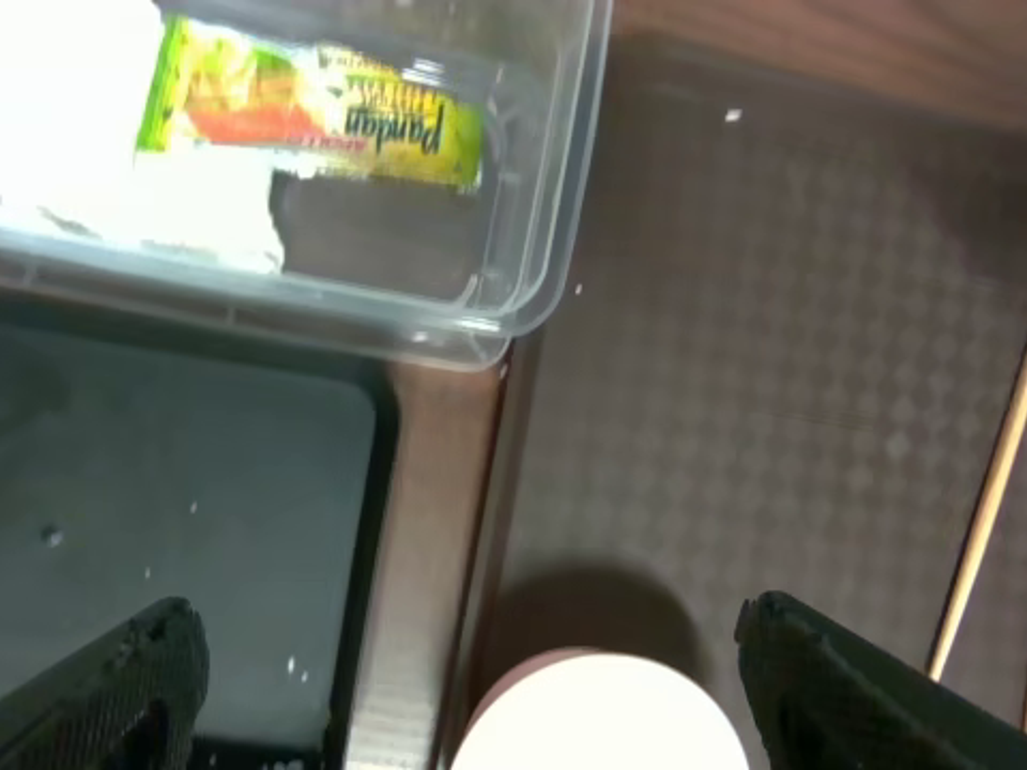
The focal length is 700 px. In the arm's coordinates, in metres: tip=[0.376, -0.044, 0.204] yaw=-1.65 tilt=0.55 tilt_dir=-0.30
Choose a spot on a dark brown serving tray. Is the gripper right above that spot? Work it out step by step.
Dark brown serving tray: at (764, 371)
Where the gripper would land: (398, 503)
Error right in the image ≈ 0.171 m
Error up in the image ≈ 0.062 m
Image right, in the arm's axes = (cos(yaw), sin(yaw)) = (cos(-1.65), sin(-1.65)) = (-0.079, -0.997)
Image up, in the arm's axes = (-sin(yaw), cos(yaw)) = (0.997, -0.079)
Move = error right × image right + error up × image up = 0.171 × (-0.079, -0.997) + 0.062 × (0.997, -0.079) = (0.048, -0.175) m
Target = tip + move = (0.376, -0.044) + (0.048, -0.175) = (0.424, -0.219) m
Distance to move = √(0.048² + (-0.175)²) = 0.181 m
Lined up (within 0.02 m)? 0.181 ≥ 0.02, so no
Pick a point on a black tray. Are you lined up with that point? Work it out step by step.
Black tray: at (60, 463)
Where the gripper would land: (398, 503)
Error right in the image ≈ -0.142 m
Error up in the image ≈ 0.016 m
Image right, in the arm's axes = (cos(yaw), sin(yaw)) = (cos(-1.65), sin(-1.65)) = (-0.079, -0.997)
Image up, in the arm's axes = (-sin(yaw), cos(yaw)) = (0.997, -0.079)
Move = error right × image right + error up × image up = -0.142 × (-0.079, -0.997) + 0.016 × (0.997, -0.079) = (0.027, 0.140) m
Target = tip + move = (0.376, -0.044) + (0.027, 0.140) = (0.403, 0.096) m
Distance to move = √(0.027² + 0.140²) = 0.143 m
Lined up (within 0.02 m)? 0.143 ≥ 0.02, so no
